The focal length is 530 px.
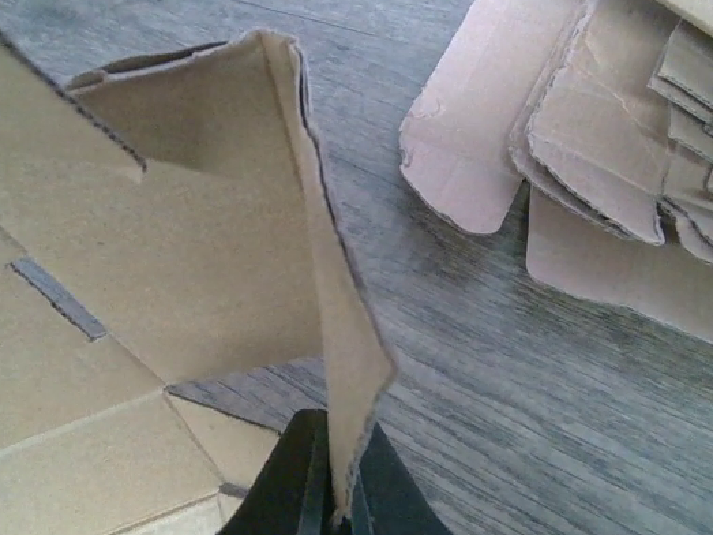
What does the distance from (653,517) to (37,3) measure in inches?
15.52

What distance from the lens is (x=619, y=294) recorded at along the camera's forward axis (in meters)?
0.191

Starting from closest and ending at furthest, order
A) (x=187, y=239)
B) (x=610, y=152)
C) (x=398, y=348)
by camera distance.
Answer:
(x=187, y=239), (x=398, y=348), (x=610, y=152)

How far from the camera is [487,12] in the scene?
27.5 centimetres

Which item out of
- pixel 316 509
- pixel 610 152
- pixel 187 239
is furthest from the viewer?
pixel 610 152

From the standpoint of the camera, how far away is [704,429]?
0.189 m

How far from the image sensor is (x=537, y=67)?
10.08 inches

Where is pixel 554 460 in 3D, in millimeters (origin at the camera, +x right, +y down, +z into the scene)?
(67, 65, 186)

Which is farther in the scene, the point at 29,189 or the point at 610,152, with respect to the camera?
the point at 610,152

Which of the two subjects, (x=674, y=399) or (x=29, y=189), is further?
(x=674, y=399)

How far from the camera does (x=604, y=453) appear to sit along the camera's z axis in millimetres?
187

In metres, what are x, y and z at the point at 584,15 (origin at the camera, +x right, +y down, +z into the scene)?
(0.111, -0.123, 0.260)

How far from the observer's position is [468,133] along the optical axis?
0.241 m

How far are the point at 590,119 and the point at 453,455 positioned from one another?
151 mm

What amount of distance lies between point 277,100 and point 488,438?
0.493ft

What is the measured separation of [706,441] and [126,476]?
186 millimetres

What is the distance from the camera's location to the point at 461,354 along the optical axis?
0.203 m

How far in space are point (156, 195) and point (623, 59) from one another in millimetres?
237

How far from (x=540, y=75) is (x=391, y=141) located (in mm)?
77

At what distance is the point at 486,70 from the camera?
257mm

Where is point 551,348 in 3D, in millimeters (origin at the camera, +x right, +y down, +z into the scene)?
(72, 30, 203)

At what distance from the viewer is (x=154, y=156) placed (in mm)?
82
